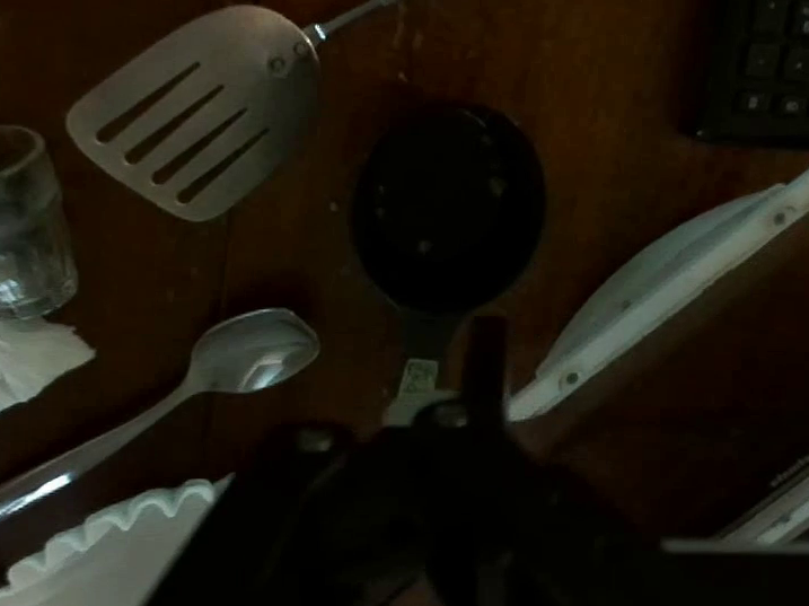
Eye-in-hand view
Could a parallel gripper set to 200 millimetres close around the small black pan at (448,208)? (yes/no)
Yes.
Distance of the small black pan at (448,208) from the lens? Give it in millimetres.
371 millimetres.
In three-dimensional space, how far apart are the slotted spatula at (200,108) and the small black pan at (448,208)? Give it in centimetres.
11.0 centimetres.
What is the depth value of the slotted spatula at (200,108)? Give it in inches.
12.8 inches.
